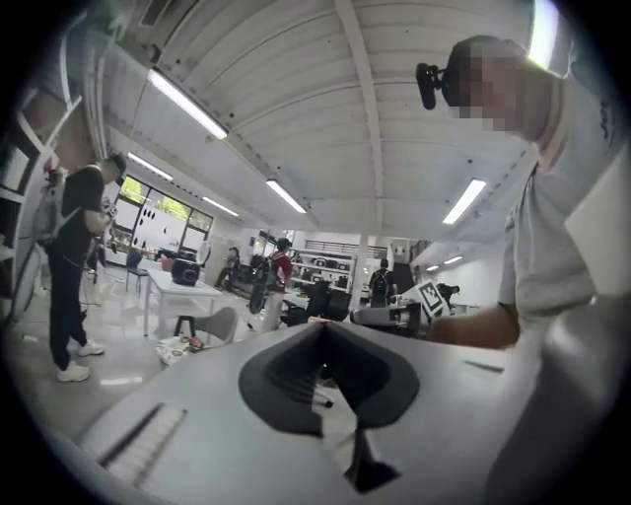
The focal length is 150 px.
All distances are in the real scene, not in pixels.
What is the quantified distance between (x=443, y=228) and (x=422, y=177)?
2.01 metres

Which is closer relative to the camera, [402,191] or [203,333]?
[203,333]

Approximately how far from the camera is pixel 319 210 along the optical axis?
3.79 m

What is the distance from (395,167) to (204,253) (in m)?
2.68

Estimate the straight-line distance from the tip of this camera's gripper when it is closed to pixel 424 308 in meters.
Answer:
0.23

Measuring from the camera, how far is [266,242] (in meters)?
4.42

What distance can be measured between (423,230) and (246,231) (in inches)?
205.98

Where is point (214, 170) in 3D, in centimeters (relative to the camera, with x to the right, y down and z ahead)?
(-226.0, -176.3, 262.1)

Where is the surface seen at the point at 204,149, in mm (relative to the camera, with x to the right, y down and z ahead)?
(-2071, -1853, 2004)

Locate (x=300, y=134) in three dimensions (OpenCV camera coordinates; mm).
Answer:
(-243, -1548, 1677)

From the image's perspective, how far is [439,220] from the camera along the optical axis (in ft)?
9.20

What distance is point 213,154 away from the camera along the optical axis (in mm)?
2143

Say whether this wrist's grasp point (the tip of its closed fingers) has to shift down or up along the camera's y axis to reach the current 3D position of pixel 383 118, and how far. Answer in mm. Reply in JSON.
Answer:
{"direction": "up", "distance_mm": 1490}

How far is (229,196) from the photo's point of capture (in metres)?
3.58

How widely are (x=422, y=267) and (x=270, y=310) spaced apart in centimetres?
551.5

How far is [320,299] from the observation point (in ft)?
6.62

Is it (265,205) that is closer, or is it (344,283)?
(344,283)

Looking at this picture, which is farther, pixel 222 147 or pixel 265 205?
pixel 265 205

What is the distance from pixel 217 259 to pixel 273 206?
2.61m

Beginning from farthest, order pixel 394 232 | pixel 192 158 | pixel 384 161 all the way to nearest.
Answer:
pixel 394 232 > pixel 192 158 > pixel 384 161

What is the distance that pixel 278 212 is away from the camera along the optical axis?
4.27 metres

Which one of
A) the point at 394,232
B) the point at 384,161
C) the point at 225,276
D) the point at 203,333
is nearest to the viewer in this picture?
the point at 203,333

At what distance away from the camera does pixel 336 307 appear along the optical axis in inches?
107.52

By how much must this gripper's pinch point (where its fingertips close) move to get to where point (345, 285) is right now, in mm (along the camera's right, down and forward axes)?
(637, 769, 3366)

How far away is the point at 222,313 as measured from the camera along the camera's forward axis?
3.195 feet

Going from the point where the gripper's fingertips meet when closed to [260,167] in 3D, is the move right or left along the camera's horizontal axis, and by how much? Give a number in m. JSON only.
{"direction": "left", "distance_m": 1.003}

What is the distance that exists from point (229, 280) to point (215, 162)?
3.45m
